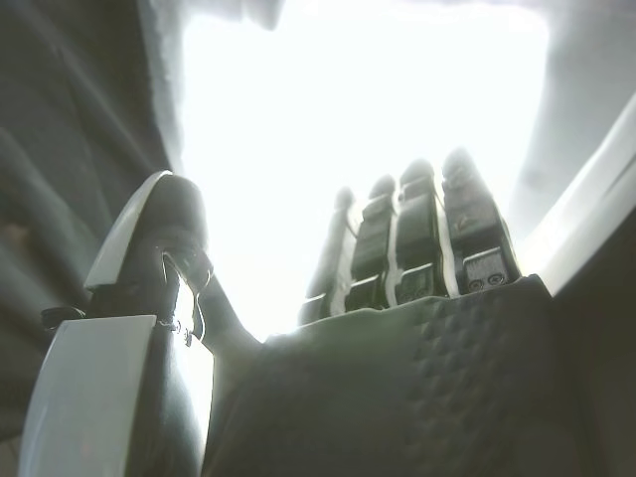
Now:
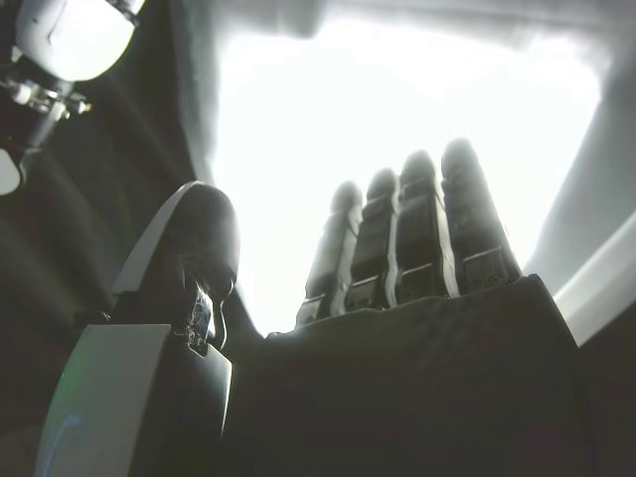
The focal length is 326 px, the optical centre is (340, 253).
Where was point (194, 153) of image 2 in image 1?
[171, 153]
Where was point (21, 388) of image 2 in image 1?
[6, 397]
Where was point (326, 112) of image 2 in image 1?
[295, 105]
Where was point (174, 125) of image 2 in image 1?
[149, 126]
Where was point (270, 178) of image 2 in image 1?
[246, 174]
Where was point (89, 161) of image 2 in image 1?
[66, 165]
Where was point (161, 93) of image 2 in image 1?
[135, 95]
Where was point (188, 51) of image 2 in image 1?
[159, 51]
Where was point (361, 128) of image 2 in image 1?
[329, 119]
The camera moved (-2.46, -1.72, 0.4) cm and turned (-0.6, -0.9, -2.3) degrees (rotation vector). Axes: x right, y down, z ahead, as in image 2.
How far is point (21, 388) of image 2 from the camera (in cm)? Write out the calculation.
Match in image 1: (6, 397)
Lens distortion: too large to triangulate
Depth by eye ≈ 63.6 cm
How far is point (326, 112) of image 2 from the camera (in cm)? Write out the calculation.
Match in image 1: (295, 105)
Lens distortion: small
Corrected for the turn = (295, 105) rotated by (0.6, 0.9, 2.3) degrees = (306, 100)
Disparity in x = 306 − 326 = -20 px
Pixels from centre = 306 − 340 = -34 px
Depth = (focal length × move right − pixels from centre × move ahead) ÷ disparity = (326 × (-2.46) − (-34) × 0.4) ÷ (-20) = (-801.96 − (-13.6)) ÷ (-20) = -788.36 ÷ (-20) = 39.4 cm
